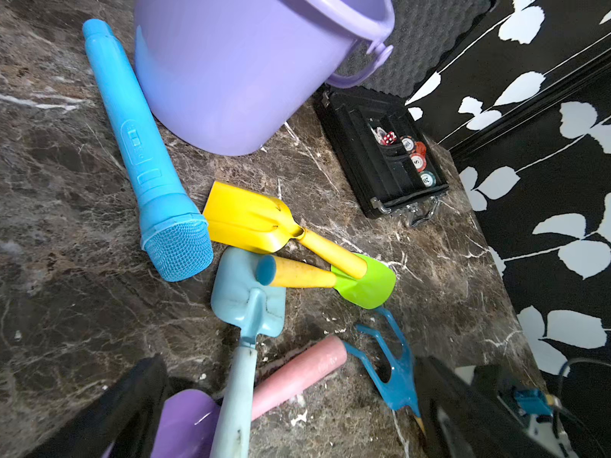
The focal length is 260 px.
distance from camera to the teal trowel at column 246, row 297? 0.208m or so.
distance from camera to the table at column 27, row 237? 0.156m or so.
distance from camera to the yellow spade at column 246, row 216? 0.245m or so.
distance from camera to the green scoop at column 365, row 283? 0.325m or so.
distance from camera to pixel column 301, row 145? 0.373m or so.
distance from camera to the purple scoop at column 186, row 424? 0.172m or so.
